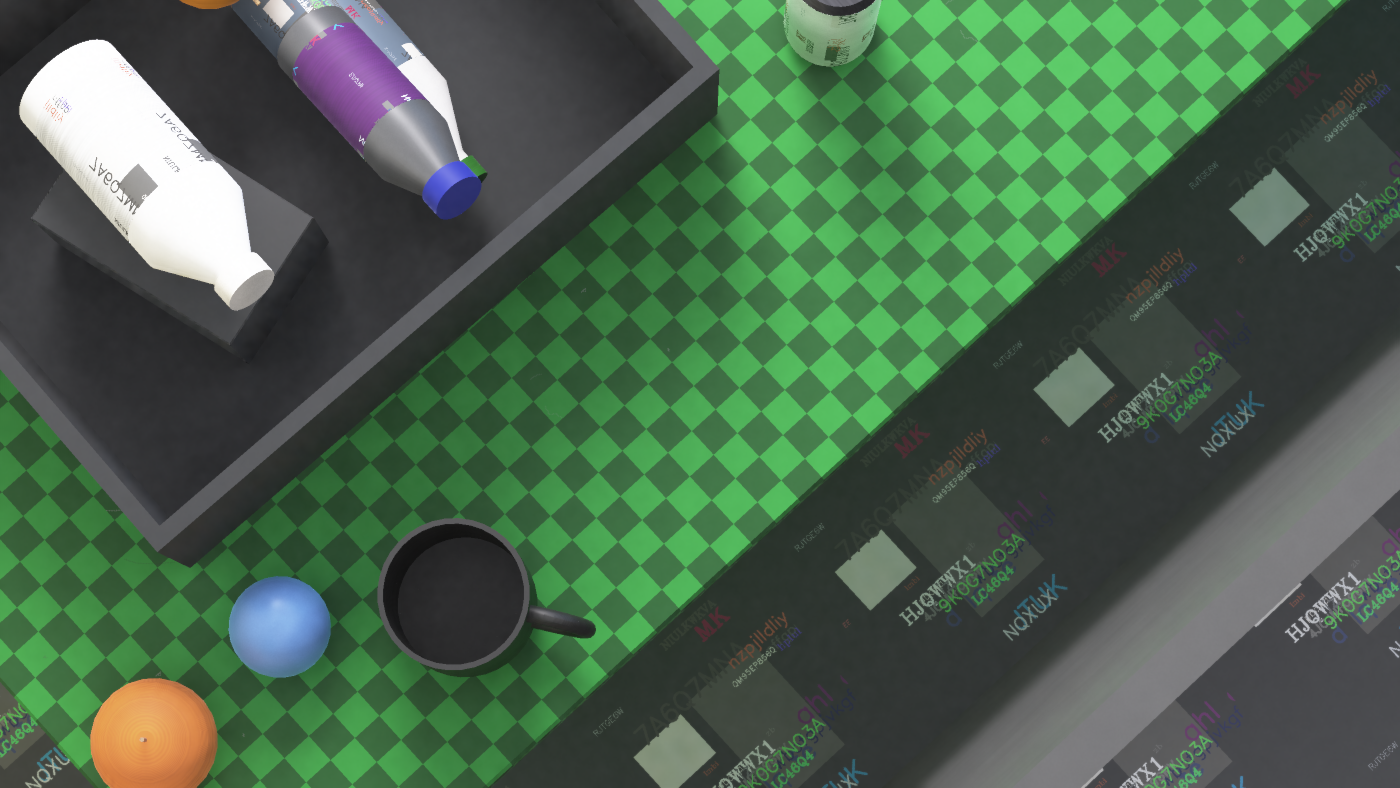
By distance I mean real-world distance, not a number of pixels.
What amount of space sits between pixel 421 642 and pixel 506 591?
0.056 metres

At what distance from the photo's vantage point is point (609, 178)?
1859 millimetres

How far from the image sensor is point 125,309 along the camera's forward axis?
192.7cm

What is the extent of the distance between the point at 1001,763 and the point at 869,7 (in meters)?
0.436

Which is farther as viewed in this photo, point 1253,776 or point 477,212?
point 1253,776

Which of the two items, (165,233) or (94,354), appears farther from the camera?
(94,354)

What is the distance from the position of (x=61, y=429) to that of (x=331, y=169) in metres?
0.240

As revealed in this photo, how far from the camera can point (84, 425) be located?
187.6 cm

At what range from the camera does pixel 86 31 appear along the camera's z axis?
194.6 cm

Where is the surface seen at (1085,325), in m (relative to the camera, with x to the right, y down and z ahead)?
(0.295, -0.052, 2.565)

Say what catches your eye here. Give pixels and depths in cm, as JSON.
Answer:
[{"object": "ball", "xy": [279, 626], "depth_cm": 185.1}, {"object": "mug", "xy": [464, 599], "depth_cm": 190.6}]

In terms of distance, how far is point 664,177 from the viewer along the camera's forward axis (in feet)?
6.366

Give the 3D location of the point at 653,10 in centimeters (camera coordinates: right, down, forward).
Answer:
(-2.5, -20.9, 183.0)

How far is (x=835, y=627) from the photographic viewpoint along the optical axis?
8.320 feet

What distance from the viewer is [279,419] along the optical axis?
1.919 metres

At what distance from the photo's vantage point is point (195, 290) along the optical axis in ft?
6.057

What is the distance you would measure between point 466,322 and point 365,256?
7.5 centimetres

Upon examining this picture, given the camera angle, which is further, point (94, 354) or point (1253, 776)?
point (1253, 776)
